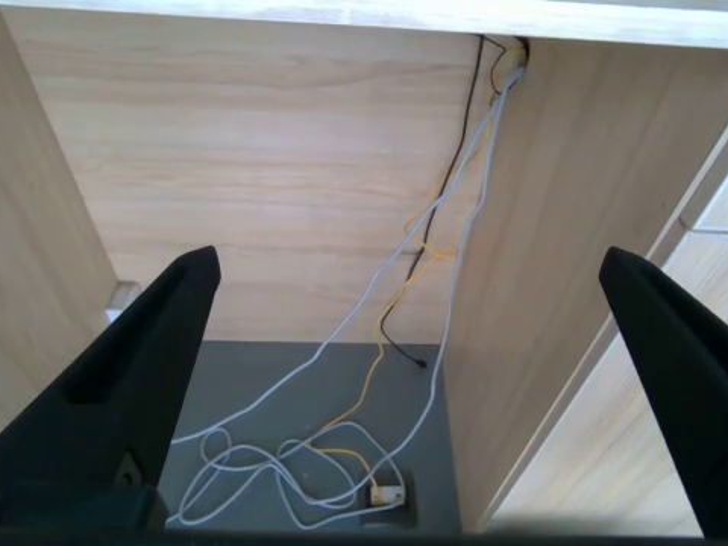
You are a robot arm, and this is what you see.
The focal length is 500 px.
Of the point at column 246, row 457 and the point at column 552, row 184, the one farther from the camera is the point at column 246, row 457.
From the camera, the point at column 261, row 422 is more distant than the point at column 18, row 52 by 34.9 cm.
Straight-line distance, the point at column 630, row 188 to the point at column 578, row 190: 10.3 cm.
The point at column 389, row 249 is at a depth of 106.7 cm.
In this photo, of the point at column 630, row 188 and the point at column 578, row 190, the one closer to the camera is the point at column 630, row 188.
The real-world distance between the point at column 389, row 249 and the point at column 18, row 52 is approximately 69.6 cm.
